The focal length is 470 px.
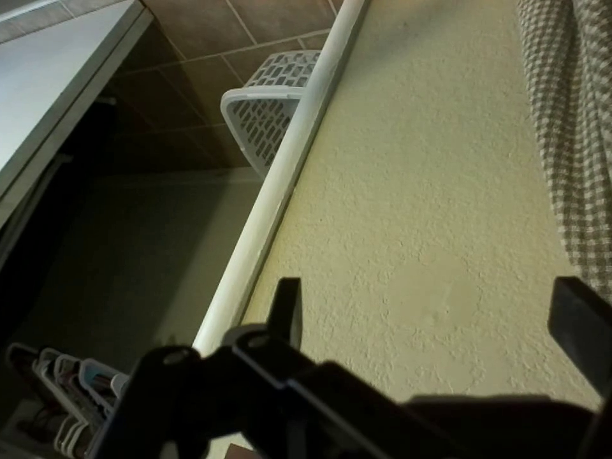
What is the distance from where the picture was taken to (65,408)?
141.8 cm

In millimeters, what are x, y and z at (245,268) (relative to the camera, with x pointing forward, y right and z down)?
(516, -65, 43)

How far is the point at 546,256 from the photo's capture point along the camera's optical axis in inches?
14.70

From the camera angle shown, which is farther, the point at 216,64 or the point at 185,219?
the point at 185,219

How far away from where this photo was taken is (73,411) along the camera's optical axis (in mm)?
1370

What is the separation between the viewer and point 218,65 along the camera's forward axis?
5.019 feet

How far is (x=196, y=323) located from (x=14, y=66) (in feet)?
3.291

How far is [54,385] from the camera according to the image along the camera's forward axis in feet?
4.328

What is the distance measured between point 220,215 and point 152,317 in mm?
482

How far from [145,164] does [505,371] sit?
2193mm

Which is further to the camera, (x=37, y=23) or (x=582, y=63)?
(x=37, y=23)

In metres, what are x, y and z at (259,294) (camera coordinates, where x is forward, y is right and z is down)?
(0.501, -0.049, 0.069)

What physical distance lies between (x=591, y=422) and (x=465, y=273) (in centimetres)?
33.1

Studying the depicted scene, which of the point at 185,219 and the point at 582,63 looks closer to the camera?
the point at 582,63

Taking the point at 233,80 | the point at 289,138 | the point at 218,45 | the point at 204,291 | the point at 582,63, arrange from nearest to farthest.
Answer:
the point at 582,63 < the point at 289,138 < the point at 218,45 < the point at 233,80 < the point at 204,291

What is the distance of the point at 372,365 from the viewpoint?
0.396 metres

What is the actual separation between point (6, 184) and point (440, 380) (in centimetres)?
112.4

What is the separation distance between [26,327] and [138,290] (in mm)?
614

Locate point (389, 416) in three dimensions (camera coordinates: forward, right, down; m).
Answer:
(0.082, 0.015, 0.033)

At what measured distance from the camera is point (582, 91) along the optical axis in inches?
12.49

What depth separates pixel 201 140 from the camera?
196.7cm

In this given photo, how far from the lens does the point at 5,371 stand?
1688 millimetres

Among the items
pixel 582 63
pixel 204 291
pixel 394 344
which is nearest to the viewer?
pixel 582 63
